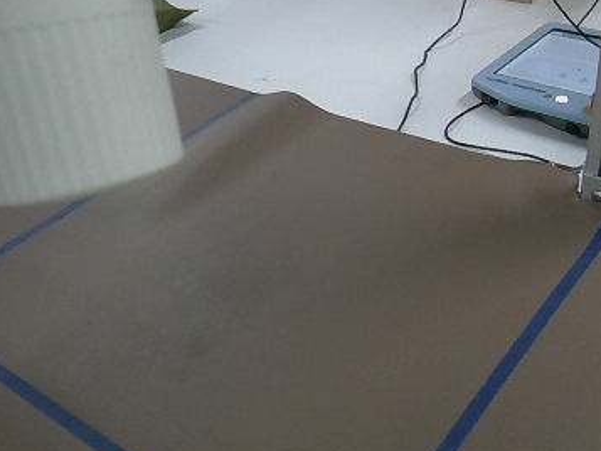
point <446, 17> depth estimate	1.224 m
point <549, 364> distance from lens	0.477 m
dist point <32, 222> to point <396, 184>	0.313 m
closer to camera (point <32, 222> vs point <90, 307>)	point <90, 307>
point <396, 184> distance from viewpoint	0.660 m
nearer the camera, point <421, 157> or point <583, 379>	point <583, 379>
